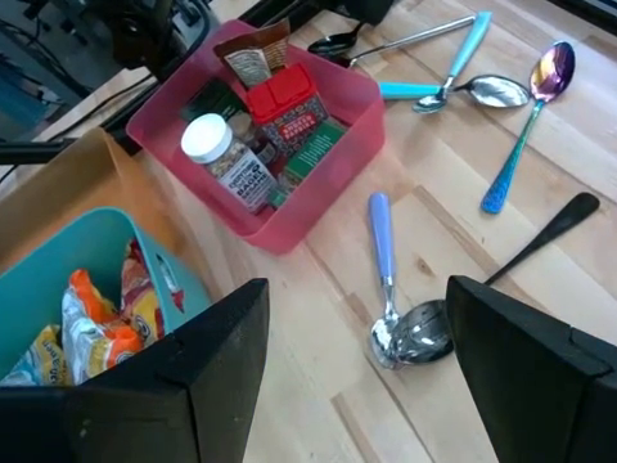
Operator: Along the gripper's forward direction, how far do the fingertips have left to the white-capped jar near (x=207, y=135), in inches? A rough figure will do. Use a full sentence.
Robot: The approach-axis offset between the TCP and the white-capped jar near (x=207, y=135) is 11 in.
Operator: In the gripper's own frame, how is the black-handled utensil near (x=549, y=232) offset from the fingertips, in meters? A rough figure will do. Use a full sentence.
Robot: The TCP reaches the black-handled utensil near (x=549, y=232) after a tool-frame translation of 0.17 m right, 0.06 m down and 0.22 m forward.
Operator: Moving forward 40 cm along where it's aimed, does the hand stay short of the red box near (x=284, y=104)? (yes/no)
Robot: No
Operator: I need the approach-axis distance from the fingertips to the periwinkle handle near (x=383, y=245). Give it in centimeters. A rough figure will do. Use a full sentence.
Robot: Measured along the approach axis, the fingertips are short of the periwinkle handle near (x=383, y=245) by 25 cm.
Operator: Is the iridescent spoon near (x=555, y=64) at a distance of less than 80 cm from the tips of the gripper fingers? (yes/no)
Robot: Yes
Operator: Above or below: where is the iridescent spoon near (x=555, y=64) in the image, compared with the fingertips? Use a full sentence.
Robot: The iridescent spoon near (x=555, y=64) appears above the fingertips in the image.
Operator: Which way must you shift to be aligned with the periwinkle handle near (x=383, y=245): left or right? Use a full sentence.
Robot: In the photo, the periwinkle handle near (x=383, y=245) is found to the right of the gripper.
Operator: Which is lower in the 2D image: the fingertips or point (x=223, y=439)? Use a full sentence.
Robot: Point (x=223, y=439) is lower in the 2D image.
